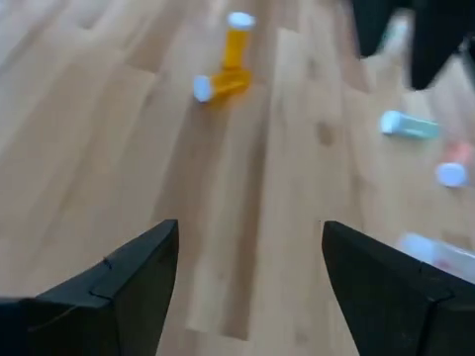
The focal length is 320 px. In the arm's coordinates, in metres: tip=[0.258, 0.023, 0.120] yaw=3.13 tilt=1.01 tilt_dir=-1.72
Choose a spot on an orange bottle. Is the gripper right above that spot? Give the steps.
Orange bottle: at (241, 21)
Spot straight below the gripper: (201, 328)
Error right in the picture ≈ 0.020 m
Error up in the picture ≈ 0.293 m
Picture right, in the arm's axes = (cos(yaw), sin(yaw)) = (cos(3.13), sin(3.13)) = (-1.000, 0.012)
Picture up, in the arm's axes = (-sin(yaw), cos(yaw)) = (-0.012, -1.000)
Move = error right × picture right + error up × picture up = 0.020 × (-1.000, 0.012) + 0.293 × (-0.012, -1.000) = (-0.024, -0.293) m
Target = tip + move = (0.258, 0.023) + (-0.024, -0.293) = (0.234, -0.270) m
Length of the move = √((-0.024)² + (-0.293)²) = 0.294 m
Lined up (within 0.02 m)? 0.294 ≥ 0.02, so no
